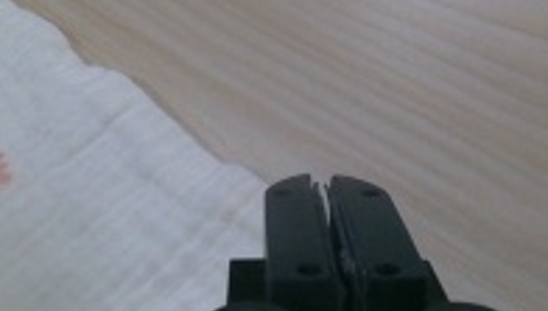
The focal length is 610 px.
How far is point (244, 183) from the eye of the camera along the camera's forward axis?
16.1 centimetres

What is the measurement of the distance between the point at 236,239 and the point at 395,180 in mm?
43

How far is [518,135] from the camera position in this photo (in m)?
0.154

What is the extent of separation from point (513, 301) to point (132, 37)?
0.481 ft

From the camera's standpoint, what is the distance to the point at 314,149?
164 millimetres

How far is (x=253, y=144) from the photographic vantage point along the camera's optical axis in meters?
0.169

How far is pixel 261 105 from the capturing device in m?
0.178

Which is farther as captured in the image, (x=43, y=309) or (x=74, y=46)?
(x=74, y=46)

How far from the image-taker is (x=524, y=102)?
16.0cm

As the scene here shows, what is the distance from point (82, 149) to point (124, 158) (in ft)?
0.049

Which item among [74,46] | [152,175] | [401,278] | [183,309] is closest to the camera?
[401,278]

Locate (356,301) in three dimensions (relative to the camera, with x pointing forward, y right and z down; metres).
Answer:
(0.080, 0.011, 0.019)

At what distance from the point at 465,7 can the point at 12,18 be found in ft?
0.534

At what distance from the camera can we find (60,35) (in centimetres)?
21.8

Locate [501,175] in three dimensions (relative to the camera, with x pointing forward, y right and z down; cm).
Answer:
(14.8, 5.5, 0.5)

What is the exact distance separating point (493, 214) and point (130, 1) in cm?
14.8

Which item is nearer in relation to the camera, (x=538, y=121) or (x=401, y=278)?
(x=401, y=278)

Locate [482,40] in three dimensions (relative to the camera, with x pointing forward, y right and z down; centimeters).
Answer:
(17.7, 6.0, -3.3)

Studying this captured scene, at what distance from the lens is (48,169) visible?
0.178 meters

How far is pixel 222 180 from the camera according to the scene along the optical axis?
16.3cm

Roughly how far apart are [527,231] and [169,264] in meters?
0.085

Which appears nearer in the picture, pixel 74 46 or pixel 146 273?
pixel 146 273

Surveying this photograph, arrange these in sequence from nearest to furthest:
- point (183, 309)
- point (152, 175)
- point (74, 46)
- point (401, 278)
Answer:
point (401, 278) → point (183, 309) → point (152, 175) → point (74, 46)
